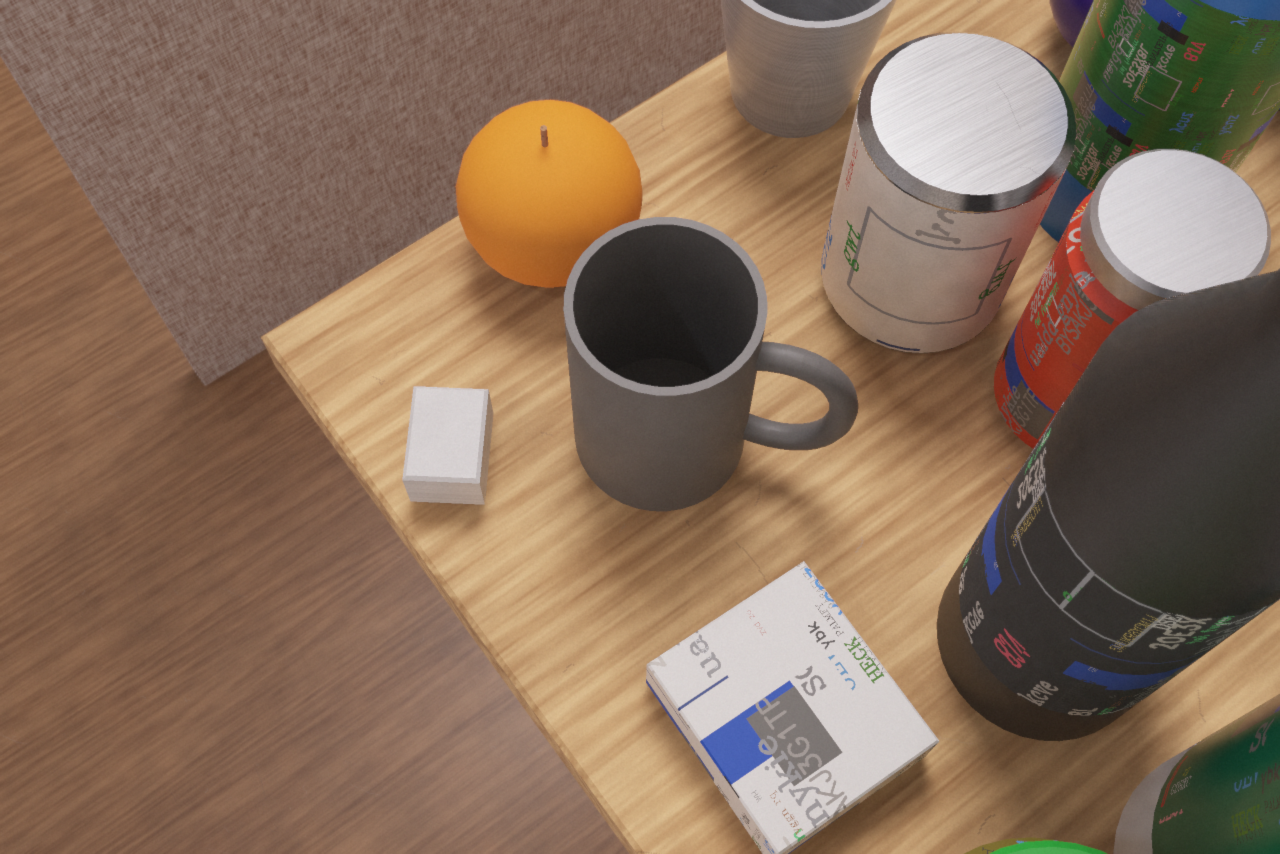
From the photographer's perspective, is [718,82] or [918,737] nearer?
[918,737]

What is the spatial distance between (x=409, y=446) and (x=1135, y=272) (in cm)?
25.7

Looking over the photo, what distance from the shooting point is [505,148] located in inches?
21.02

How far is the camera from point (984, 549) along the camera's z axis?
45.7cm

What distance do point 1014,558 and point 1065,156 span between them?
0.477 feet

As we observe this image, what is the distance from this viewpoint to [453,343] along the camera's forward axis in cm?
57.3

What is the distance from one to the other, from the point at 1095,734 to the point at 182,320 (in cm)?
85.6

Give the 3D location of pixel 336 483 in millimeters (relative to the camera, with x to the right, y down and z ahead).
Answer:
(-255, 47, 1215)

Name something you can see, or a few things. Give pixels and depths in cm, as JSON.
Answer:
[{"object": "box", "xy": [789, 711], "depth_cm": 48.7}, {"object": "block", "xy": [448, 445], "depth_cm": 52.9}]

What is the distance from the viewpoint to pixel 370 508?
3.958ft

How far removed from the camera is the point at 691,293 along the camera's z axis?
0.52 metres

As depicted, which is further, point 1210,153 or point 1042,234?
point 1042,234

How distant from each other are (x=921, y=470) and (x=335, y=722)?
70.9cm

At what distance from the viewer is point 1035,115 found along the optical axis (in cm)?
48.6

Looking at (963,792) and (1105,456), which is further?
(963,792)

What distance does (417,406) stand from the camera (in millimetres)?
535

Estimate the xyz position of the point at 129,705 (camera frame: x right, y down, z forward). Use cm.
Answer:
(-40.1, 21.9, 113.7)

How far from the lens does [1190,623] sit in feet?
1.24
